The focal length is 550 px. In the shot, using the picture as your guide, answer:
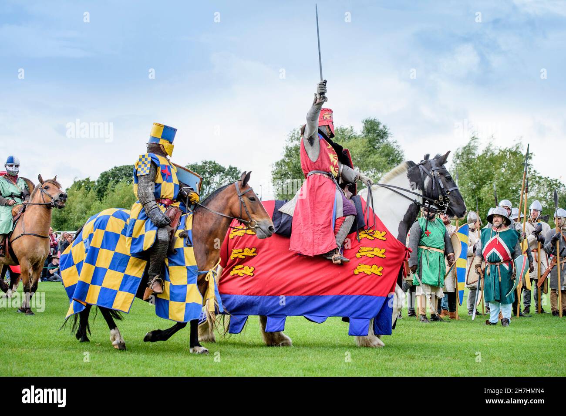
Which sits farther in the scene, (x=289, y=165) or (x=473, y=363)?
(x=289, y=165)

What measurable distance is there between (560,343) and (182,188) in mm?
6388

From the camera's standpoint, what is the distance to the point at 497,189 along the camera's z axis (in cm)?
4259

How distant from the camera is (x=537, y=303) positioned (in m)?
14.5

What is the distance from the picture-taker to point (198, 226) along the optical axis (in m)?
7.29

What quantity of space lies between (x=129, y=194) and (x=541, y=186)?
34728mm

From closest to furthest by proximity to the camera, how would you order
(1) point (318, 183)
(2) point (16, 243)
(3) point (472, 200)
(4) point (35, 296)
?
(1) point (318, 183) → (2) point (16, 243) → (4) point (35, 296) → (3) point (472, 200)

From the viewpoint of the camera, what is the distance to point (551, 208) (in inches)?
1687

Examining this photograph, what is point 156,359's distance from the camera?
21.1 ft

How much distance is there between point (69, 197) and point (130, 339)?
51.9 metres

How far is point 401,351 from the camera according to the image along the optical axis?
768 centimetres

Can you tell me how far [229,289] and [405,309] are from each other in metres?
8.58

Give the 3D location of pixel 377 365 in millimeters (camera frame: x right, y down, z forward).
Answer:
(1112, 1854, 6516)

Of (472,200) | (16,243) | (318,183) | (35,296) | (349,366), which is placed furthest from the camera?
(472,200)

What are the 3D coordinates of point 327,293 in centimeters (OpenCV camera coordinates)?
(63, 122, 792)

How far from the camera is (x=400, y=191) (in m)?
8.38

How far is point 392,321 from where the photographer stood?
8.29 m

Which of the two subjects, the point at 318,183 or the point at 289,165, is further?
the point at 289,165

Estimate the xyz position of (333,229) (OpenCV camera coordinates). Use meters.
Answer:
(0.70, 0.30, 7.66)

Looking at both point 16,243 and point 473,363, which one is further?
point 16,243

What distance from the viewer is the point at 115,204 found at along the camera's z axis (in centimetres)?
4856

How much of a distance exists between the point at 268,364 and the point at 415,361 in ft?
6.14

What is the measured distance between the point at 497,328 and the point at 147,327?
679 centimetres
